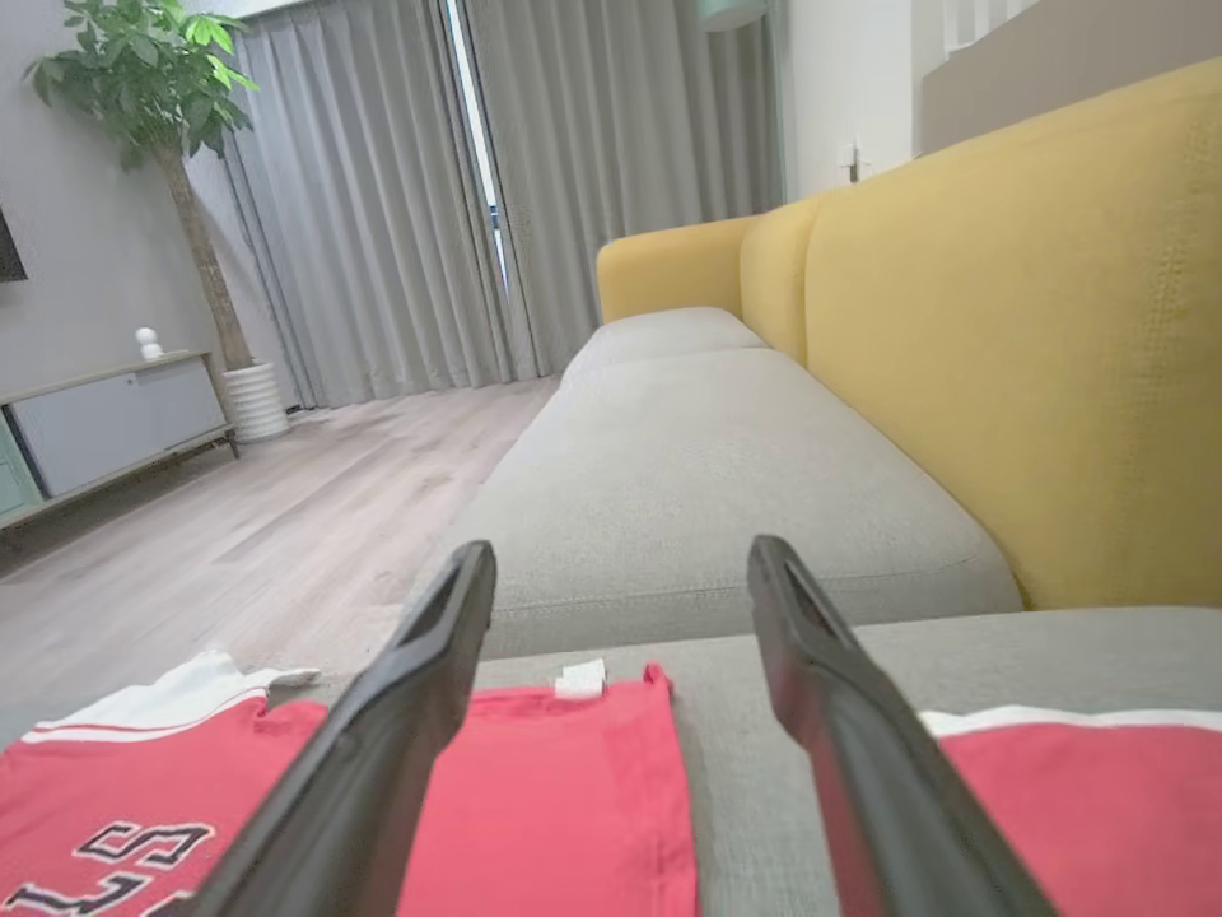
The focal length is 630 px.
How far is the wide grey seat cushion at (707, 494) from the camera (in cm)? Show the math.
True span: about 49.8 cm
Edge pixels: (458, 517), (927, 475)
Apparent span = sqrt((927 - 458)^2 + (517 - 475)^2) = 471 px
Distance from the camera = focal length * true span / apparent span = 630 * 49.8 / 471 = 66.6 cm
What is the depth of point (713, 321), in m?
2.02
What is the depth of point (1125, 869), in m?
0.17
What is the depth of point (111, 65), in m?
2.35
